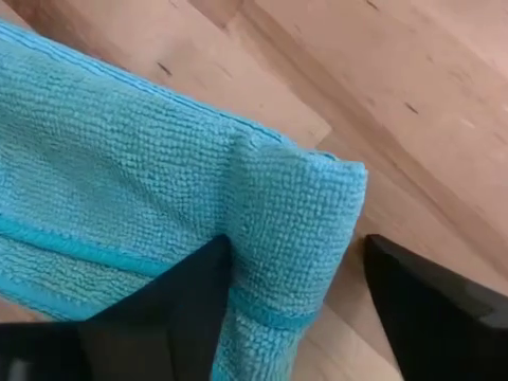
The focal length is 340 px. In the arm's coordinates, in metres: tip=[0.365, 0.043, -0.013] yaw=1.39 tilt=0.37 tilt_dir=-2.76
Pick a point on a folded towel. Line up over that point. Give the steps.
Folded towel: pixel (84, 212)
Going straight down, the gripper lands at: (301, 249)
Offset right in the picture ≈ -0.071 m
Offset up in the picture ≈ 0.011 m
Picture right, in the arm's axes = (cos(yaw), sin(yaw)) = (cos(1.39), sin(1.39)) = (0.180, 0.984)
Picture up, in the arm's axes = (-sin(yaw), cos(yaw)) = (-0.984, 0.180)
Move = offset right × picture right + offset up × picture up = -0.071 × (0.180, 0.984) + 0.011 × (-0.984, 0.180) = (-0.024, -0.068) m
Goal = tip + move = (0.365, 0.043) + (-0.024, -0.068) = (0.341, -0.025) m
Length of the move = √((-0.024)² + (-0.068)²) = 0.072 m
Already lined up (within 0.02 m)? 0.072 ≥ 0.02, so no
